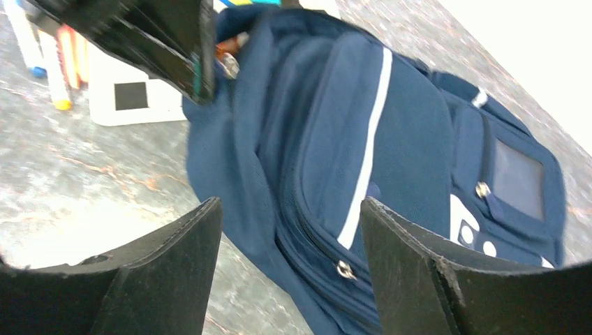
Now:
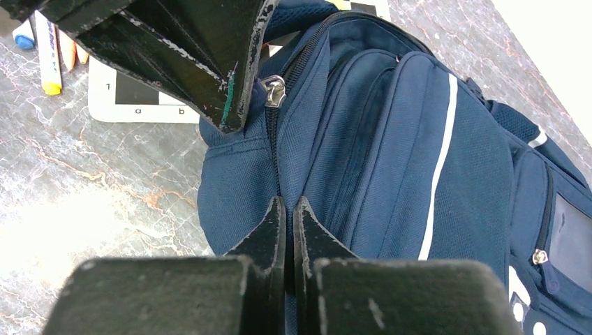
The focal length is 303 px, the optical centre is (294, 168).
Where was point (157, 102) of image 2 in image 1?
[147, 106]
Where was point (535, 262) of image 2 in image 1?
[479, 194]
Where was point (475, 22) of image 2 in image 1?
[416, 11]
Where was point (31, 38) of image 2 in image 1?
[42, 67]
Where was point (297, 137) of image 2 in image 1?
[245, 94]
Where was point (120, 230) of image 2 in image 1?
[128, 210]
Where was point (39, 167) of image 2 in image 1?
[58, 166]
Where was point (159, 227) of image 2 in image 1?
[159, 205]
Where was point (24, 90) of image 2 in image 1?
[40, 108]
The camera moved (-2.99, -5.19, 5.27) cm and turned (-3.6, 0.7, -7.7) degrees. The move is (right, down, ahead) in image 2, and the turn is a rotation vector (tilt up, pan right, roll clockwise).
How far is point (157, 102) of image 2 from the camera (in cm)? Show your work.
Same point in image 1: (147, 106)
Lens distortion: small
Without the rotation = (147, 106) rotated by (3.6, -0.7, 7.7) degrees = (151, 66)
Disparity in y = 66 - 102 = -36 px
Pixels from centre = 66 - 168 = -102 px
Depth = (focal length * move down - pixels from centre * move ahead) / disparity = (303 * (-5.19) - (-102) * 5.27) / (-36) = (-1572.57 - (-537.54)) / (-36) = -1035.03 / (-36) = 28.8 cm
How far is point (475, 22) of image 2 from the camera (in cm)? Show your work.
Same point in image 1: (416, 11)
Lens distortion: small
Without the rotation = (416, 11) rotated by (3.6, -0.7, 7.7) degrees = (438, 5)
Disparity in x = 438 - 475 = -37 px
Pixels from centre = 438 - 294 = 144 px
Depth = (focal length * move right - pixels from centre * move ahead) / disparity = (303 * (-2.99) - 144 * 5.27) / (-37) = (-905.97 - 758.88) / (-37) = -1664.85 / (-37) = 45.0 cm
